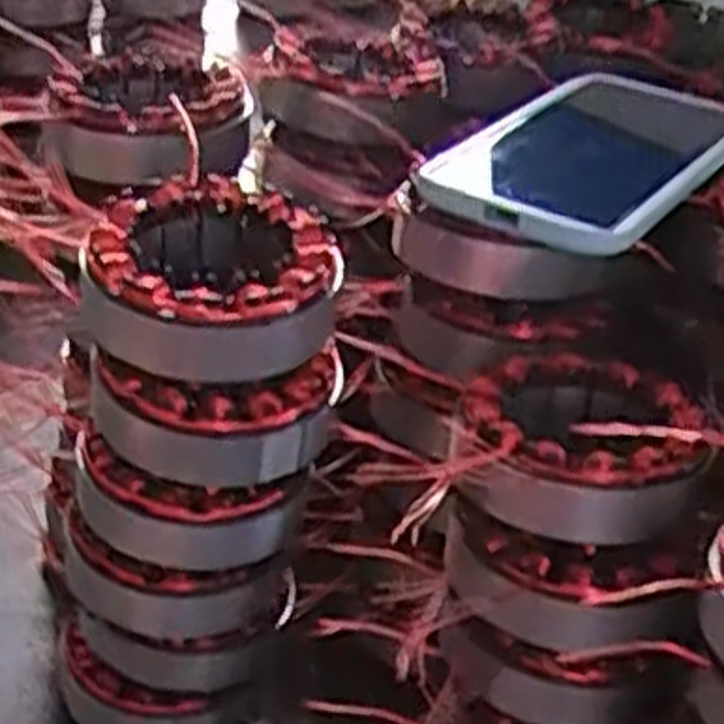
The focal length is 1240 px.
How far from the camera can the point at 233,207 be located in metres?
0.453

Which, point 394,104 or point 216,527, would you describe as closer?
point 216,527

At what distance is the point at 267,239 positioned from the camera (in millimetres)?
441

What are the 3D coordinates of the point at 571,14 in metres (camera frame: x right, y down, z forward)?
(0.119, -0.199, 0.747)

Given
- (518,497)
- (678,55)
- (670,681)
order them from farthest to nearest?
(678,55)
(670,681)
(518,497)

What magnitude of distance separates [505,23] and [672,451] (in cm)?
34.6

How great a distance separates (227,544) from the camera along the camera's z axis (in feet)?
1.428

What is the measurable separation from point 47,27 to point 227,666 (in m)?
0.697

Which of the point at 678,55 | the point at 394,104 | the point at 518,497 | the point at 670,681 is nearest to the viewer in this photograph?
the point at 518,497

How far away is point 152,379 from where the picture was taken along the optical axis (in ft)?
1.350

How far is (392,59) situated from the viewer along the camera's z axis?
0.627 m

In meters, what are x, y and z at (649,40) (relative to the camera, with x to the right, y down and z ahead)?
(0.155, -0.173, 0.705)

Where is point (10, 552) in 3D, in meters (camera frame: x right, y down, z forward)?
(-0.178, 0.096, 0.611)

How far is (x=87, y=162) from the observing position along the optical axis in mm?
513

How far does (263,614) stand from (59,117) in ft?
0.710

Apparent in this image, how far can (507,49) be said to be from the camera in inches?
25.71

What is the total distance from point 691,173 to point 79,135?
0.241 metres

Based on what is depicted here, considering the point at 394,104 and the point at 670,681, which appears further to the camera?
the point at 394,104

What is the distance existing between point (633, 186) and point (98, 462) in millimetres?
221

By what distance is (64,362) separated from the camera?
0.581 metres

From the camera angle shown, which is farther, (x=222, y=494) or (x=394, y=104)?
(x=394, y=104)

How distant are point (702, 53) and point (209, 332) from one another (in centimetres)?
41.9

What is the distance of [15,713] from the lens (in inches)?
20.95
